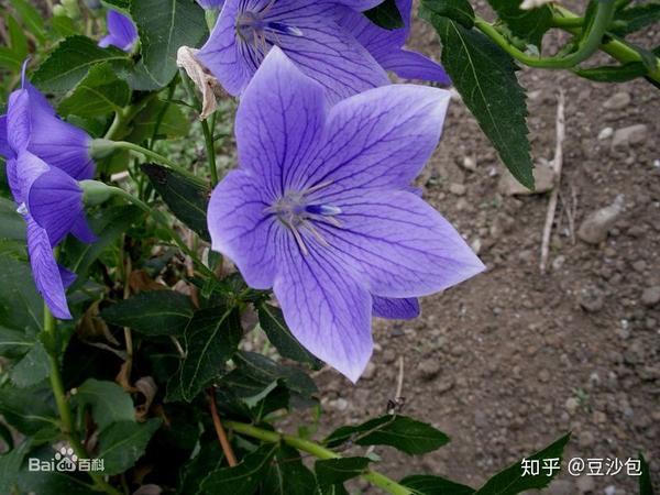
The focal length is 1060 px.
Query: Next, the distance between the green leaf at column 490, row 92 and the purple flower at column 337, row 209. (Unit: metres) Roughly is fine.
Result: 0.04 m.
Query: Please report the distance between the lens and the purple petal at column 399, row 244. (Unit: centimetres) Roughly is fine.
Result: 20 cm.
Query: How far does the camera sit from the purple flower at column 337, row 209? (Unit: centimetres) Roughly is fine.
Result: 21 cm.
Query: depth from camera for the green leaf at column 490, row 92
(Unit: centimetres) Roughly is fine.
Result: 21 cm.
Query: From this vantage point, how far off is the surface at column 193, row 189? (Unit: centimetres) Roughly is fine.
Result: 23 cm.
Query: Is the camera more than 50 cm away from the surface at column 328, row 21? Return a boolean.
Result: False
